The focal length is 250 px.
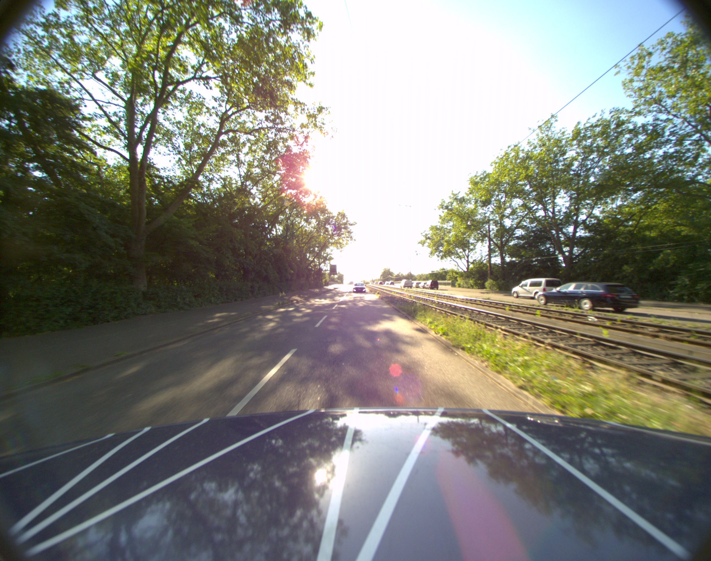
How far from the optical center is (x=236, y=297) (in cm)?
1948

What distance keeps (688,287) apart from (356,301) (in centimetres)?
2115

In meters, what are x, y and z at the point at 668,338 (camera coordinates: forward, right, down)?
(6.83, 8.52, 1.52)

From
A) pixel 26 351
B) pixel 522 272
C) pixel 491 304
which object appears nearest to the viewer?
pixel 26 351

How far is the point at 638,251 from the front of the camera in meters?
19.1

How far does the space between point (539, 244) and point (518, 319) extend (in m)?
23.7

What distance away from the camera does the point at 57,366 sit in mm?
5162

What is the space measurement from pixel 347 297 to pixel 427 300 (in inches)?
321

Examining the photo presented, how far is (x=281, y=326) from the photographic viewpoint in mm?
9917

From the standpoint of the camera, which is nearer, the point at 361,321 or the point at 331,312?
the point at 361,321

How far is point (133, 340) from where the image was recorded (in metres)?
7.31

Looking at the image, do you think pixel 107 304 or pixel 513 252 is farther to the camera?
pixel 513 252

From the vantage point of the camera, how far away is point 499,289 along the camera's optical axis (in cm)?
3531

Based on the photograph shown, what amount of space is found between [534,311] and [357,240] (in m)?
33.9

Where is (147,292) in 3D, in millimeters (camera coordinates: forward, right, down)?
(11671, -9787, 408)

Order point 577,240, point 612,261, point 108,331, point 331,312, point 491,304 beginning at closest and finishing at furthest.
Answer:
point 108,331 < point 331,312 < point 491,304 < point 612,261 < point 577,240

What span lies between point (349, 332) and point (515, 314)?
7.72 meters

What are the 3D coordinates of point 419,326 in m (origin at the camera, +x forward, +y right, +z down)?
(8.63, 2.17, 1.48)

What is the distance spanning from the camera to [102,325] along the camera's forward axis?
9326 mm

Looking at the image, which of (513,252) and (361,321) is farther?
(513,252)

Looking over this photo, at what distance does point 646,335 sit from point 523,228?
31.8m

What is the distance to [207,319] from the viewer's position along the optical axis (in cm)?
1140

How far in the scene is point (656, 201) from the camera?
22.6 metres
